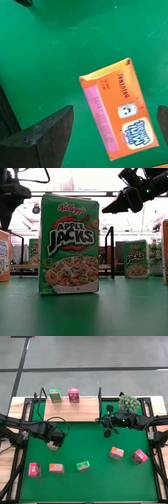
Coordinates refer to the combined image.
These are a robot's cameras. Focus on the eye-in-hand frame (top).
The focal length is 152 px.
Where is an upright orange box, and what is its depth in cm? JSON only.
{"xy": [119, 109], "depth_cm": 11.1}
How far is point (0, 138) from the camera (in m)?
0.229
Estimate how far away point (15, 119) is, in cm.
25.1
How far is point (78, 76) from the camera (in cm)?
23.2
